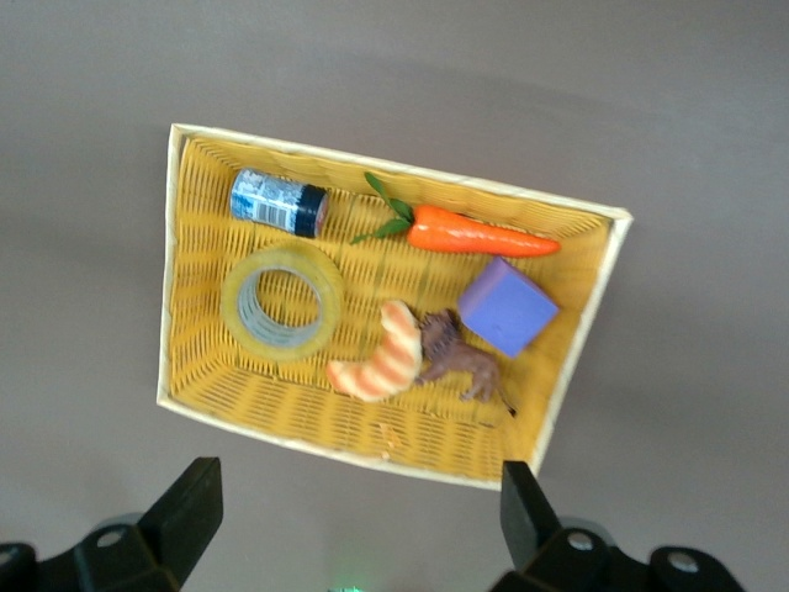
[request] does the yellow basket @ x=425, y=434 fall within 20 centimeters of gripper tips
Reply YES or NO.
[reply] NO
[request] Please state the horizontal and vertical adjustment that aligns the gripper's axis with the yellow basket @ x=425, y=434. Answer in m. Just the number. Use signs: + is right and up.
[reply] (0.04, -0.12)
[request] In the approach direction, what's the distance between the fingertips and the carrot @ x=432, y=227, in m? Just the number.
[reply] 0.28
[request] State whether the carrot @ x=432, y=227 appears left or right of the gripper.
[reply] right
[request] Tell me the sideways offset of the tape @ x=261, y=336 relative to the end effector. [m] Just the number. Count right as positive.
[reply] -0.12
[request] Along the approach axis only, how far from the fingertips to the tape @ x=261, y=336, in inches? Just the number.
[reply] 12
